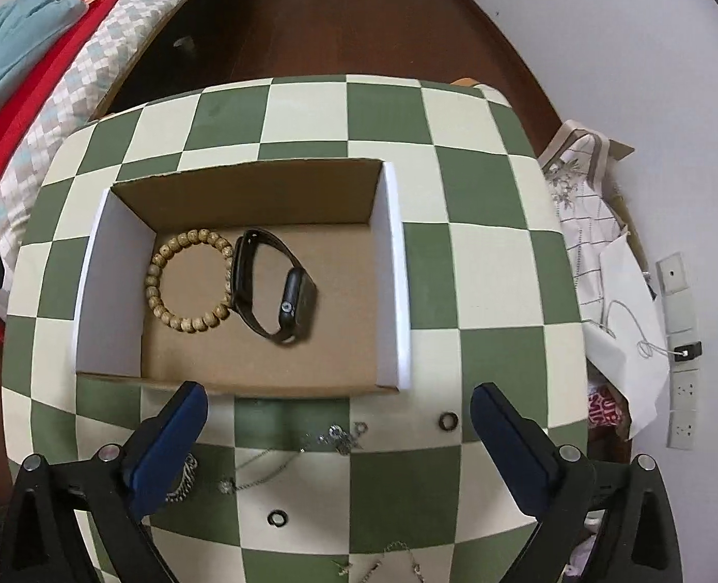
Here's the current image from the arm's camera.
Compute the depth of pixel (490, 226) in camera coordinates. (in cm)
23.7 cm
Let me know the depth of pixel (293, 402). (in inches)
7.6 in
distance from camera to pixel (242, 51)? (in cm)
90.3 cm
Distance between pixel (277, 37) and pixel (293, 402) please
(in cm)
134.3 cm
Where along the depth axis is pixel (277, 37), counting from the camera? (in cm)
93.9 cm
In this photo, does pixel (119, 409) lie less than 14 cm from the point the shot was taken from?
no
